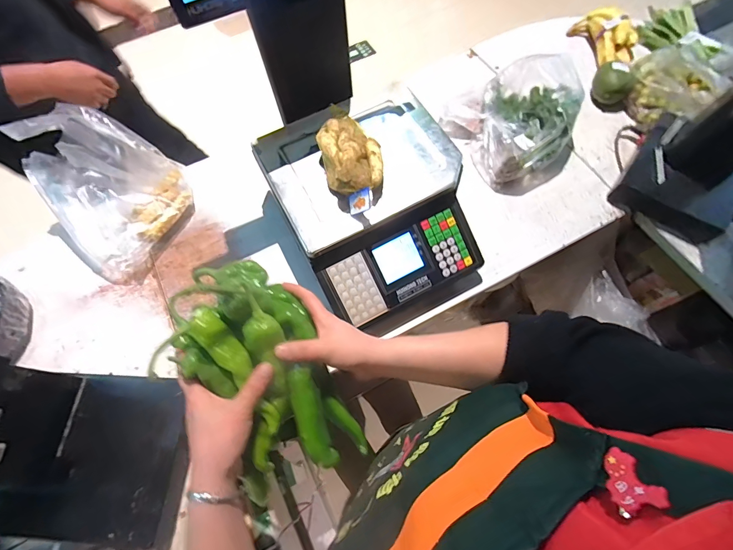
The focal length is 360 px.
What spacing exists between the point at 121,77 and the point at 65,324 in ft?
2.498

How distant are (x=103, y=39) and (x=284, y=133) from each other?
32.28 inches

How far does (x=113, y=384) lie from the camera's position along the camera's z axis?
628mm

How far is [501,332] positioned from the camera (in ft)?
1.321

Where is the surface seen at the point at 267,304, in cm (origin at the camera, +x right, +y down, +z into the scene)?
(-11.4, 3.4, 41.2)

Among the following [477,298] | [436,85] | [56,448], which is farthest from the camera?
[477,298]

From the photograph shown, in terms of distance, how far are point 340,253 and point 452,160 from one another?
27.6 cm

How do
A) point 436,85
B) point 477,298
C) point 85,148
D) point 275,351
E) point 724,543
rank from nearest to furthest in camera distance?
point 724,543 < point 275,351 < point 85,148 < point 436,85 < point 477,298

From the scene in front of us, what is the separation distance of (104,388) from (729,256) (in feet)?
3.911

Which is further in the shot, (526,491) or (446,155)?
(446,155)

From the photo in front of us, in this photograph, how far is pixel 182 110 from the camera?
130.5cm

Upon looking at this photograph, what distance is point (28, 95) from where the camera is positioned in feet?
2.343

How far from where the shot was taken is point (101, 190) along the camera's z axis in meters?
0.731

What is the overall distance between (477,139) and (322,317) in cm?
66.7

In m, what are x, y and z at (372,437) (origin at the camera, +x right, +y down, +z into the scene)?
(0.022, 0.626, 1.376)

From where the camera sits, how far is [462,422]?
347mm

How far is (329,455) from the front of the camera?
0.386m

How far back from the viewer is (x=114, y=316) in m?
0.748

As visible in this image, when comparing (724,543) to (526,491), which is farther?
(526,491)

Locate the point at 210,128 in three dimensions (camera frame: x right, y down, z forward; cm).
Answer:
(-60.4, -56.9, 138.4)

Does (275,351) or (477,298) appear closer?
(275,351)

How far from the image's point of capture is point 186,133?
136.8cm

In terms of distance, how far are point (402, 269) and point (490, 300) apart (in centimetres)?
72.3
